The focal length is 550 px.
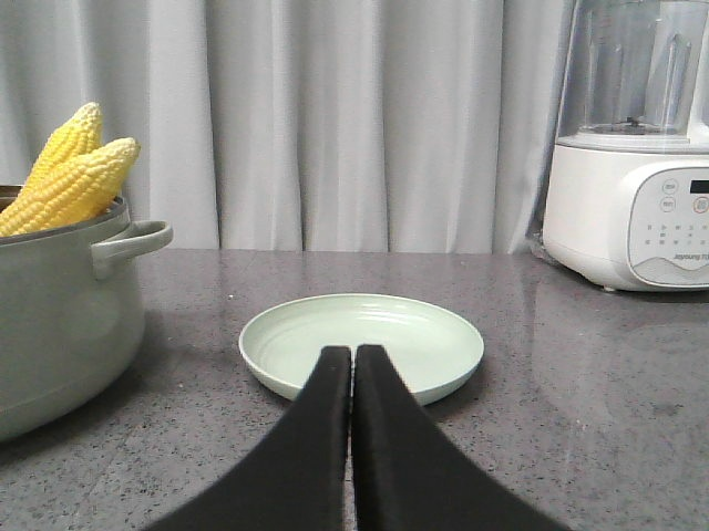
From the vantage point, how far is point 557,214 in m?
0.712

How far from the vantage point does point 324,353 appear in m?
0.113

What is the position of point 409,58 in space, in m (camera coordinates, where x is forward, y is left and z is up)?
(0.771, -0.074, 0.267)

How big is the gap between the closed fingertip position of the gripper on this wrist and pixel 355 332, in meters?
0.393

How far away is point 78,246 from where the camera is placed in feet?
1.153

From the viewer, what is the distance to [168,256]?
2.599ft

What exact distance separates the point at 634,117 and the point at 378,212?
35.3cm

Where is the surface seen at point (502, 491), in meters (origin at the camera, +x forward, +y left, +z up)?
(0.067, -0.018, -0.030)

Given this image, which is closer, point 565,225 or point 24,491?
point 24,491

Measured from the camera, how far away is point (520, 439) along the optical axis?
0.369 m

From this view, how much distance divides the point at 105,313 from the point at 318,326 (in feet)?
0.642

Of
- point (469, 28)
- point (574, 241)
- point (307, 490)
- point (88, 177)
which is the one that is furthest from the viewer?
point (469, 28)

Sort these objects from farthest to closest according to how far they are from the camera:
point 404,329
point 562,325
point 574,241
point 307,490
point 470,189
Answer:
1. point 470,189
2. point 574,241
3. point 562,325
4. point 404,329
5. point 307,490

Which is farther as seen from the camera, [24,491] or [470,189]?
[470,189]

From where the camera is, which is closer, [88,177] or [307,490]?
[307,490]

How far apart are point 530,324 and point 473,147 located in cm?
31.6

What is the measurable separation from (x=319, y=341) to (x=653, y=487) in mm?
272

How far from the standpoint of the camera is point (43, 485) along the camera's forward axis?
0.318 m

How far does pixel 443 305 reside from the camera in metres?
0.611

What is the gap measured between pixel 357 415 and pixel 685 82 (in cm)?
69.5

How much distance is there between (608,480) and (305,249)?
0.575 m

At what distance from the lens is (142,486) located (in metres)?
0.319

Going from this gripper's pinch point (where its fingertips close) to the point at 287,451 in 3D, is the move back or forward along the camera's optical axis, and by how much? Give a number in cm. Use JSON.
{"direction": "back", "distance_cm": 4.5}

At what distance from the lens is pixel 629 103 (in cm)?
67.7

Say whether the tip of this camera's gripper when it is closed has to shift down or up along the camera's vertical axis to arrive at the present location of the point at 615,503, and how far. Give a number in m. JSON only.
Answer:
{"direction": "down", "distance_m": 0.115}

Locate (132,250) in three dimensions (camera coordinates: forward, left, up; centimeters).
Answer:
(36.8, 15.0, -0.2)

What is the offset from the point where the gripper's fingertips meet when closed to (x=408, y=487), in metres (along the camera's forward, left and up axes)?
(-0.053, -0.006, 0.001)
